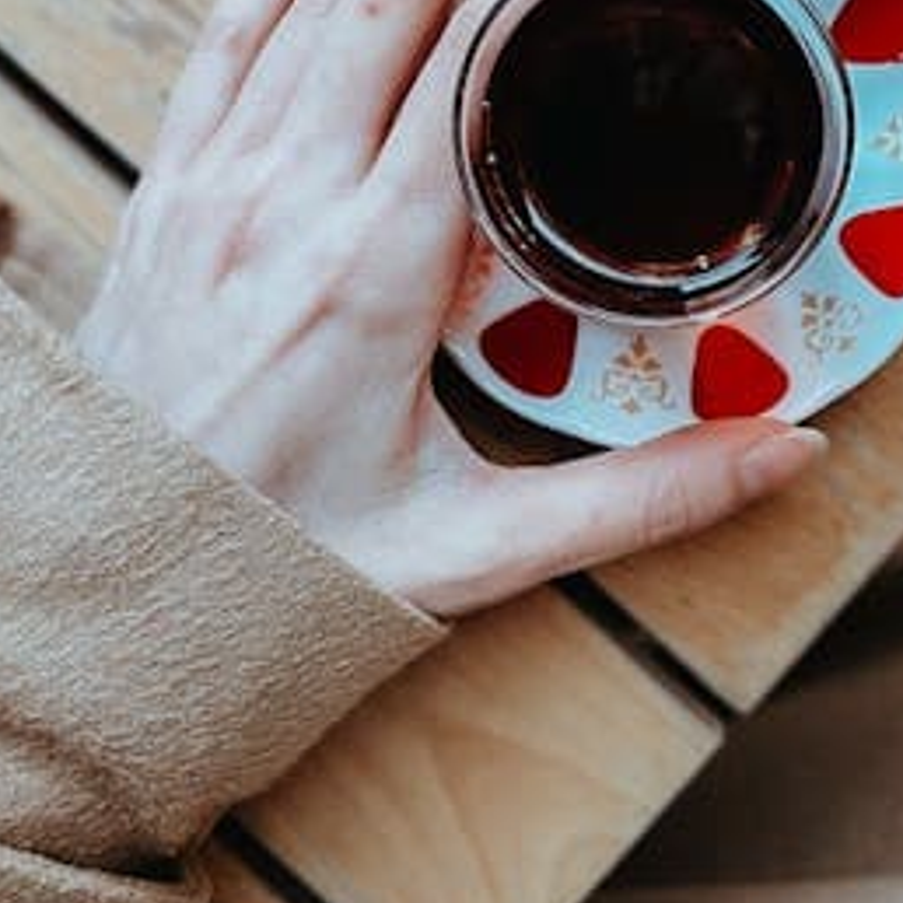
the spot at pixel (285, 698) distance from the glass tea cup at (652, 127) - 4.2 in
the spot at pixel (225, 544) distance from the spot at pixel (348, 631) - 0.9 in
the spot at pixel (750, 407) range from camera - 21.0 in
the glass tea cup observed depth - 21.4 in
